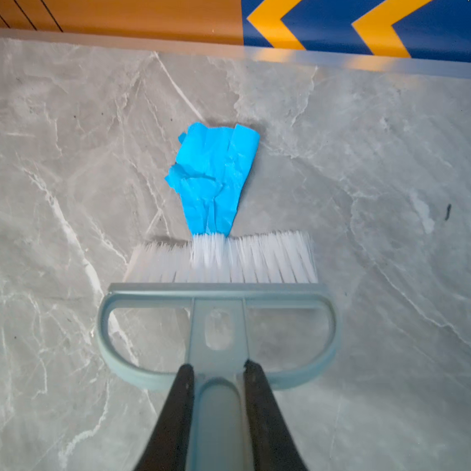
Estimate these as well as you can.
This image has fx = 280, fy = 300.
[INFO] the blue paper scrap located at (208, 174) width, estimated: 48 mm
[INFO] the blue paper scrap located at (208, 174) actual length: 69 mm
